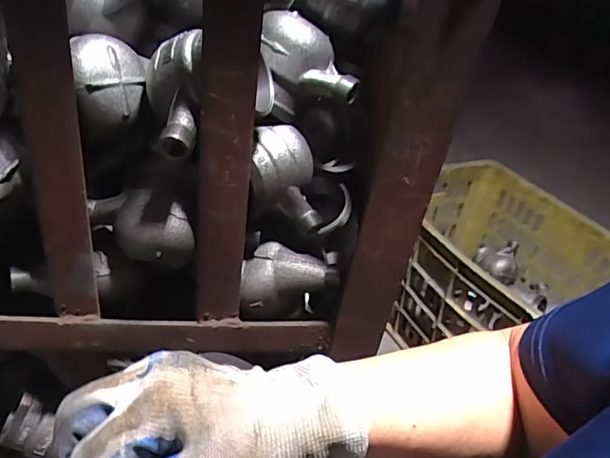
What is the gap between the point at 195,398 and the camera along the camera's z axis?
0.222m

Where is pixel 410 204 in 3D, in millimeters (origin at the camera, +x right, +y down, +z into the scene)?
(82, -19, 409)

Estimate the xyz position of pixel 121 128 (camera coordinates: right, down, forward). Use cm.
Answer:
(-14.6, -8.0, 38.9)

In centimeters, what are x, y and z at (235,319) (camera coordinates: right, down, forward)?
(-6.7, 8.6, 47.1)

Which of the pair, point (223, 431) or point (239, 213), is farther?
point (239, 213)

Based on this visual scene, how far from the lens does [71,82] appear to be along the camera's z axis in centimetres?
34.0

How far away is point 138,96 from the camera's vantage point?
0.389 m

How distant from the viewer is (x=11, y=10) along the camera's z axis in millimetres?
306

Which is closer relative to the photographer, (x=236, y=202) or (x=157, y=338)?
(x=236, y=202)

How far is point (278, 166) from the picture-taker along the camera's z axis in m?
0.434

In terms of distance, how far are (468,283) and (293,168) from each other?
567 mm

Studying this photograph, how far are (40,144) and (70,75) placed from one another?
0.187 ft

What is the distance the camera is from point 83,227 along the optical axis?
39.8 cm

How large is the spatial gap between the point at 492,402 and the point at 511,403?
0.013 m

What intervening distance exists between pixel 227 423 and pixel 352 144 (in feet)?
1.148

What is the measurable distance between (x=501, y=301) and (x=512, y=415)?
22.00 inches

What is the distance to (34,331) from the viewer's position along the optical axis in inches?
17.42

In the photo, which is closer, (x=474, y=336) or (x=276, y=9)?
(x=474, y=336)

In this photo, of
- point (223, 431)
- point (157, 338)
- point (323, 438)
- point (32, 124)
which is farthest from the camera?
point (157, 338)

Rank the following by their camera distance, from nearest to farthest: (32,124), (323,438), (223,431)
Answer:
(223,431) → (323,438) → (32,124)

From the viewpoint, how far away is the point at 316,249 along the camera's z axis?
0.493 meters

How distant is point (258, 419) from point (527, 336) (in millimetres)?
190

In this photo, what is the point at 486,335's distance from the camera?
368 mm
